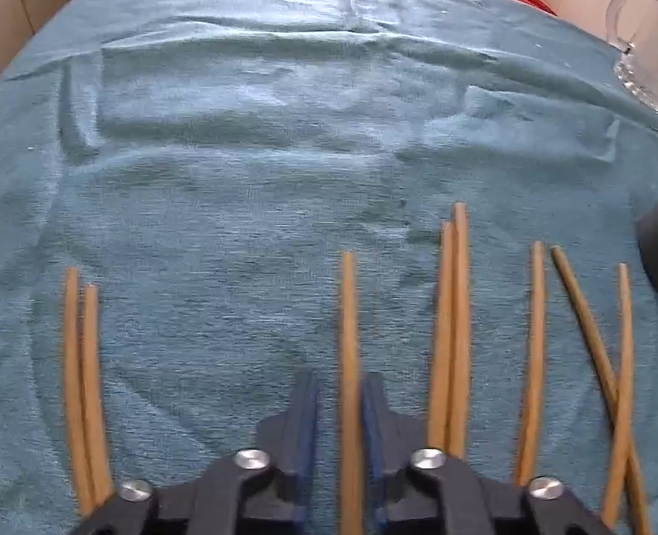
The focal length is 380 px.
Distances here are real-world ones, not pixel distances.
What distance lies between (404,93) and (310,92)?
55 millimetres

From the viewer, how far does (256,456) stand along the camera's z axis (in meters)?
0.07

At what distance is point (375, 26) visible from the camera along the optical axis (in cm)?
24.3

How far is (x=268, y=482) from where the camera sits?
0.07 metres

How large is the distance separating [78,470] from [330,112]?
0.649 ft

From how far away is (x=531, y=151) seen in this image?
19.9cm

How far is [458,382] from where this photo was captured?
0.13m

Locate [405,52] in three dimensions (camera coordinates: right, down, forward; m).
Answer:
(0.050, -0.146, 0.228)

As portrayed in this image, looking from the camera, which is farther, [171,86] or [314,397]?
[171,86]

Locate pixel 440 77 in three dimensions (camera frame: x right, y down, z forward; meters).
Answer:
(0.071, -0.124, 0.220)

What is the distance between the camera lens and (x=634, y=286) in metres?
0.17

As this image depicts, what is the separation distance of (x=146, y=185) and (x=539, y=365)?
0.19 meters

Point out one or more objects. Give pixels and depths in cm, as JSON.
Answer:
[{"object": "chopstick", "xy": [347, 343], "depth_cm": 13.5}]

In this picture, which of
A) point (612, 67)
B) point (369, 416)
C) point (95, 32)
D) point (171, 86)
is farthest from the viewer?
point (612, 67)

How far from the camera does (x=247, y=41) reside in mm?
216

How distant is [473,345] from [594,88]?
287 millimetres

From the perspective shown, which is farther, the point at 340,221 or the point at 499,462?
the point at 340,221

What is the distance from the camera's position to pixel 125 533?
0.162 feet
